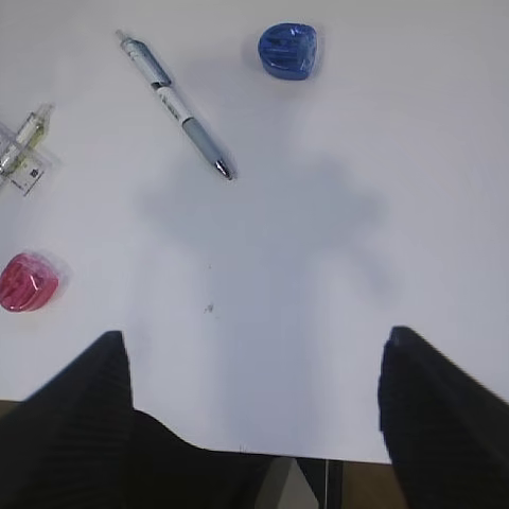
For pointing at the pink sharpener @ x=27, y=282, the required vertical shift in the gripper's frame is down.
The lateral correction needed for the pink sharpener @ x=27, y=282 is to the left.
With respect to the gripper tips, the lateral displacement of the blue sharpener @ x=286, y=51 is 31 millimeters to the right.
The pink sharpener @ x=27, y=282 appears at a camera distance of 383 millimeters.
